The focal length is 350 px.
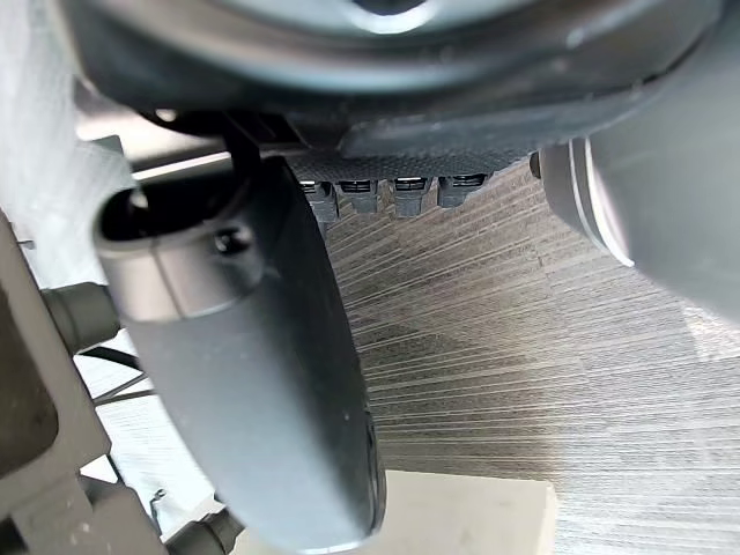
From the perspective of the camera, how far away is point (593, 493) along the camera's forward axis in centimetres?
73.4

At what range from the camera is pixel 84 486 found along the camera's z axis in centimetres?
29.6

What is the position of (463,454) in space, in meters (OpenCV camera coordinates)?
(0.212, 0.425, 0.878)

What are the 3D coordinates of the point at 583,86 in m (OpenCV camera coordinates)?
(0.028, -0.027, 0.048)

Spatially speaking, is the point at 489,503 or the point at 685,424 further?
the point at 489,503

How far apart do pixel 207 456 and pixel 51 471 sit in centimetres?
32.8

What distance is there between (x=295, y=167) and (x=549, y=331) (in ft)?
2.333

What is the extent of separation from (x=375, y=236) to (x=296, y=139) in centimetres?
77.4

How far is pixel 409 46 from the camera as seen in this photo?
0.141ft

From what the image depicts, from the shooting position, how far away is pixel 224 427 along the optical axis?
0.064 metres

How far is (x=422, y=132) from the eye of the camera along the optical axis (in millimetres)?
57

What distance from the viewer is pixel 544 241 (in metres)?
0.647

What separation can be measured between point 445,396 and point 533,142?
2.818 feet

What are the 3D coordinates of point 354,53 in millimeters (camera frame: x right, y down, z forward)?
(-3, -28, 43)

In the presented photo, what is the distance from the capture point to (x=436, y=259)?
767 mm

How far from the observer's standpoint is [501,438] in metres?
0.810

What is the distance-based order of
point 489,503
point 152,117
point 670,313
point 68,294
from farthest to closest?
point 489,503 > point 670,313 > point 68,294 > point 152,117

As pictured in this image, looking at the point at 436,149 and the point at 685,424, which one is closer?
the point at 436,149

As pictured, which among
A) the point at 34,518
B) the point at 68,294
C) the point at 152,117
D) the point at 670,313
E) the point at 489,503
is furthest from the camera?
the point at 489,503

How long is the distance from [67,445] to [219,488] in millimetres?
334

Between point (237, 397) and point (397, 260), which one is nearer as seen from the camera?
point (237, 397)

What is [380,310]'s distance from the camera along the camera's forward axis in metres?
0.885

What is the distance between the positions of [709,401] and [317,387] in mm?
785
